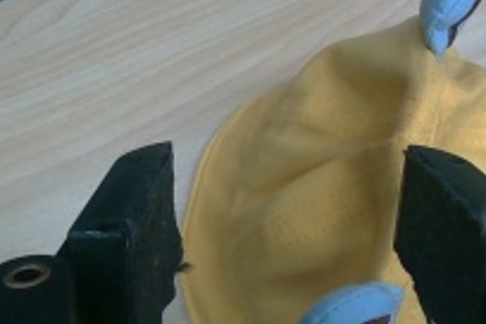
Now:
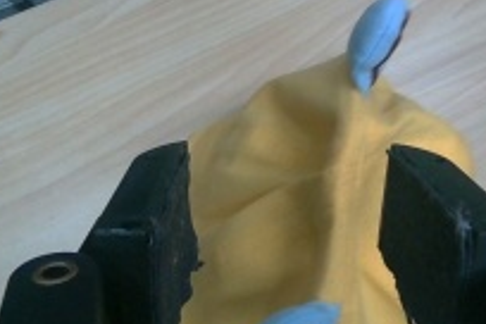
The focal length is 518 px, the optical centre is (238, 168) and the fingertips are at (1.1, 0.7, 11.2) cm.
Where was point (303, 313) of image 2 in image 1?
[364, 293]
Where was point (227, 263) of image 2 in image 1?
[275, 238]
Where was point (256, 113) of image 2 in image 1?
[311, 80]
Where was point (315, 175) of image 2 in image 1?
[380, 143]
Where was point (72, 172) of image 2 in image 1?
[113, 141]
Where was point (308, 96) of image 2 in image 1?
[373, 59]
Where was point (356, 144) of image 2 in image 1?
[430, 108]
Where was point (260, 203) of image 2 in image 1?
[314, 175]
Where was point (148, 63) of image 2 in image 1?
[197, 30]
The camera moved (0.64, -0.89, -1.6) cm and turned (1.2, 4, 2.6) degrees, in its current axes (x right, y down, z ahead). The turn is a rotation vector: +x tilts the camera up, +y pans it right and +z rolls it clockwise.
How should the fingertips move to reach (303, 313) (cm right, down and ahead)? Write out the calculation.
Match in image 1: (364, 293)
Lens distortion: small
Without the rotation = (364, 293) rotated by (-1.2, -4, -2.6) degrees = (333, 298)
Parallax in x = 333 − 303 = 30 px
Pixels from centre = 333 − 238 = 95 px
Depth = (focal length × move right − pixels from centre × move ahead) ÷ parallax = (518 × 0.64 − 95 × (-1.6)) ÷ 30 = (331.52 − (-152)) ÷ 30 = 483.52 ÷ 30 = 16.1 cm
Right of the camera = (x − centre x) × depth ÷ focal length = (303 − 238) × 16.1 ÷ 518 = 2.0 cm
Down from the camera = (y − centre y) × depth ÷ focal length = (313 − 168) × 16.1 ÷ 518 = 4.5 cm
From the fingertips = (right, down, depth) − fingertips = (2.0, 4.5, 16.1) − (1.1, 0.7, 11.2) = (0.9, 3.8, 4.9) cm
Between the fingers? no
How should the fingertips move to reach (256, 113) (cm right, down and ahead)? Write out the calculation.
Match in image 1: (311, 80)
Lens distortion: small
Without the rotation = (311, 80) rotated by (-1.2, -4, -2.6) degrees = (270, 89)
Parallax in y = 89 − 113 = -24 px
Pixels from centre = 89 − 168 = -79 px
Depth = (focal length × move down − pixels from centre × move ahead) ÷ parallax = (518 × (-0.89) − (-79) × (-1.6)) ÷ (-24) = (-461.02 − 126.4) ÷ (-24) = -587.42 ÷ (-24) = 24.5 cm
Right of the camera = (x − centre x) × depth ÷ focal length = (256 − 238) × 24.5 ÷ 518 = 0.9 cm
Down from the camera = (y − centre y) × depth ÷ focal length = (113 − 168) × 24.5 ÷ 518 = -2.6 cm
From the fingertips = (right, down, depth) − fingertips = (0.9, -2.6, 24.5) − (1.1, 0.7, 11.2) = (-0.2, -3.3, 13.3) cm
Between the fingers? no
